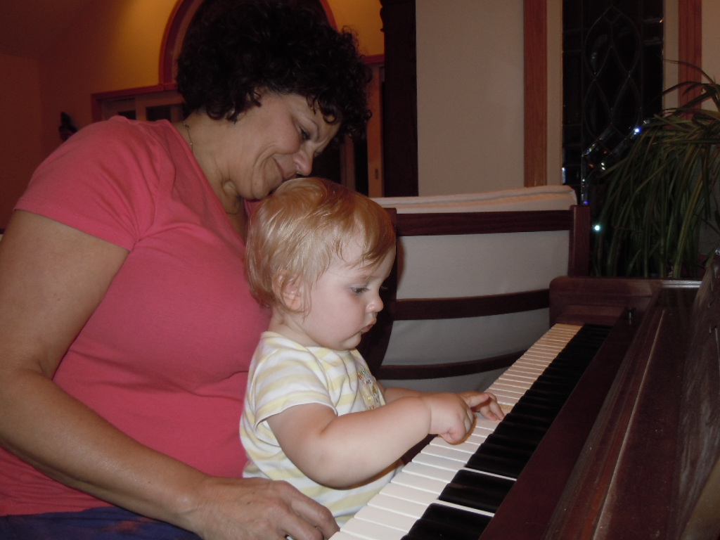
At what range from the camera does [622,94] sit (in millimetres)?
3615

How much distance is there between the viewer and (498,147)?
3906mm

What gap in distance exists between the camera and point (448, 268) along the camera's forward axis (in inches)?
70.6

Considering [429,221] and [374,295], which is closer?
[374,295]

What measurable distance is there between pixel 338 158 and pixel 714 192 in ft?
13.3

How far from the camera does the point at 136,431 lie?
95 centimetres

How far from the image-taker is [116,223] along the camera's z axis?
875 mm

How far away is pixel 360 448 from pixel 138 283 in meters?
0.44

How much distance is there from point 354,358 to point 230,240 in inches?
12.3

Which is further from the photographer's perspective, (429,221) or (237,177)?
(429,221)

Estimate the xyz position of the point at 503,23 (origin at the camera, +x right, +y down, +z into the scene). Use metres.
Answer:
(0.91, -1.57, 3.81)

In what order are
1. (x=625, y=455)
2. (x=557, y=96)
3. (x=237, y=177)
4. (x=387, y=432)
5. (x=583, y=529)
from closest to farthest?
(x=583, y=529) → (x=625, y=455) → (x=387, y=432) → (x=237, y=177) → (x=557, y=96)

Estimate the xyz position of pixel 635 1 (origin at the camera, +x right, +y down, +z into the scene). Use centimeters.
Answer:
(163, -158, 353)

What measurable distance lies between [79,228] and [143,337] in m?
0.20

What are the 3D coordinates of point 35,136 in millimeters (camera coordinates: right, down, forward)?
(-4030, -1664, 7445)

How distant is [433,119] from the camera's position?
4047 millimetres

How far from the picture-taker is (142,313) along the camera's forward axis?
93 cm

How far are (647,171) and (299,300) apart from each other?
1.97 meters

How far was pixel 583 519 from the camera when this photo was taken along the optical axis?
0.49 meters

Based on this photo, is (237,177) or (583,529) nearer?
(583,529)

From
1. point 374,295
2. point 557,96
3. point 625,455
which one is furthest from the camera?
point 557,96

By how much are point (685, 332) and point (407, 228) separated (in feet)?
2.79

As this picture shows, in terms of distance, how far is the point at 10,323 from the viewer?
0.79 m
